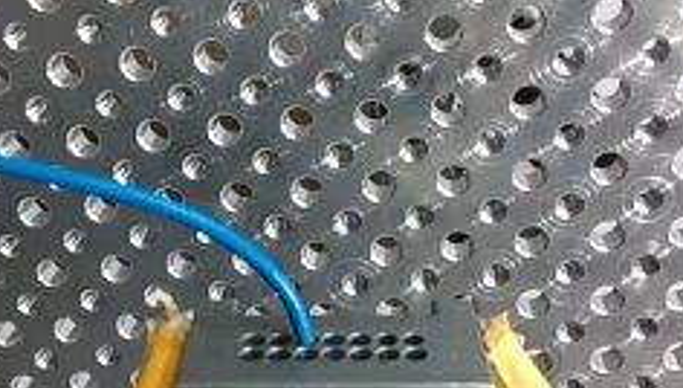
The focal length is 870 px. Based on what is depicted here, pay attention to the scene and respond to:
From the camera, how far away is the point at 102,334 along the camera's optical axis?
0.873ft

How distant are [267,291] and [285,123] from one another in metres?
0.052

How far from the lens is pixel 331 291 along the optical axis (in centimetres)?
25.4

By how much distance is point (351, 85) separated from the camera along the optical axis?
0.228m

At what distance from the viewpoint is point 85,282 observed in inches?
10.19

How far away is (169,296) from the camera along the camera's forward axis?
0.259m

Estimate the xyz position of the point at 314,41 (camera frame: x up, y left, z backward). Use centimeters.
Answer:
(3.9, 0.7, -22.4)

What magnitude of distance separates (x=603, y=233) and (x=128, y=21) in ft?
0.455

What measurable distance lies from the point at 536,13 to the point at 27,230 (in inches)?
6.08

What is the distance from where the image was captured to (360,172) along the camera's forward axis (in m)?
0.238

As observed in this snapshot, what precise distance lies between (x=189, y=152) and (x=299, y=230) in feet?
0.124

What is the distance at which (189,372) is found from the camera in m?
0.121

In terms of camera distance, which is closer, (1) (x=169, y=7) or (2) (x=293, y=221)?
(1) (x=169, y=7)

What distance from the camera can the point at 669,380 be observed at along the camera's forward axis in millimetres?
257

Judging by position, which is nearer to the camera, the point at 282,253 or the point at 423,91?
the point at 423,91

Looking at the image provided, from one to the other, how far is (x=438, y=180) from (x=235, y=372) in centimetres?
12.6

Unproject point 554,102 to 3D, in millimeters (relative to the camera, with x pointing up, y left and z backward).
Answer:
(23, -54, -226)

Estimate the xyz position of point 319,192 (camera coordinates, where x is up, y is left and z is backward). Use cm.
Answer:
(0.0, 0.6, -24.5)

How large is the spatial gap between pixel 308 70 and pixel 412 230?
0.175ft

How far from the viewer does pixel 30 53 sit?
0.231 meters
